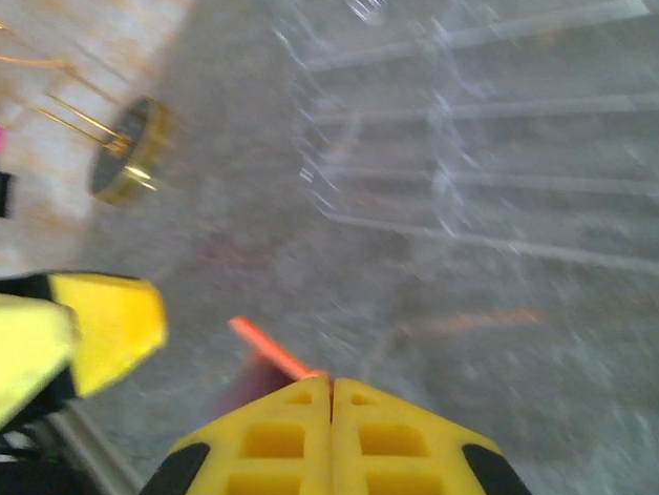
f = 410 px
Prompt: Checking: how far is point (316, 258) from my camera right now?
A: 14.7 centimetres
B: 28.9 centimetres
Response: B

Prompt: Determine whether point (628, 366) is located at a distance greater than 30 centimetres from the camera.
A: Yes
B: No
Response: B

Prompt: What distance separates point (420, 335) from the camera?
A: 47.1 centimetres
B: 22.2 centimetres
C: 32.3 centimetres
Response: B

